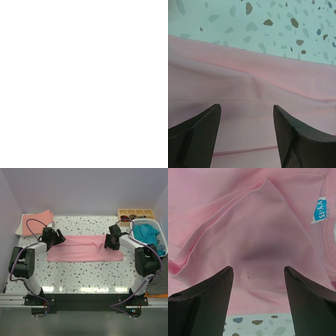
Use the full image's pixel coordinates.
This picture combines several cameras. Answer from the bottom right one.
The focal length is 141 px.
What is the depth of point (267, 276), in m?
0.178
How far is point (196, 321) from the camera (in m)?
0.066
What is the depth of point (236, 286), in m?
0.189
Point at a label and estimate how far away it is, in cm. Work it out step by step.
Pixel: (319, 210)
Edges: (318, 221), (325, 197)
Apparent size = √((325 - 318)² + (221 - 197)²) = 25 px
True size ≈ 2.5 cm
Distance from the camera = focal length × true size / apparent size = 141 × 2.5 / 25 = 14.1 cm
